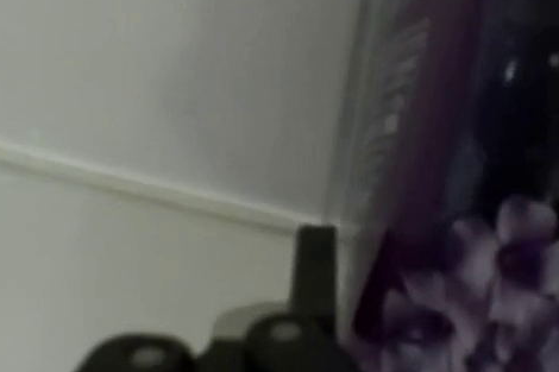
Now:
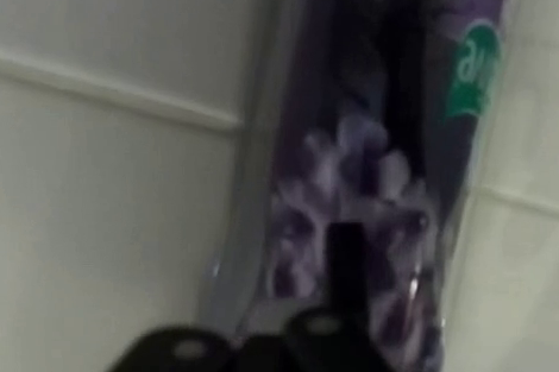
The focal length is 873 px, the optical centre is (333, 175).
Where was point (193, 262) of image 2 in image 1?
hidden
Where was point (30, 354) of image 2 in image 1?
out of view
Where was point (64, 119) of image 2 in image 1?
[132, 220]
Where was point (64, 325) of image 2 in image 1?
out of view
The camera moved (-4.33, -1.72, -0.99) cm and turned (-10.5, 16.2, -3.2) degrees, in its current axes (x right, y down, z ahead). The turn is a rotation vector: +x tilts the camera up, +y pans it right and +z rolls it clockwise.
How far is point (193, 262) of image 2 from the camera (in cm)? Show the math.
Same point in image 1: hidden, so can't triangulate
Depth by eye ~ 22.6 cm
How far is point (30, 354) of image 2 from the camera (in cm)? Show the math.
Same point in image 1: out of view, so can't triangulate
Depth by eye ~ 19.7 cm
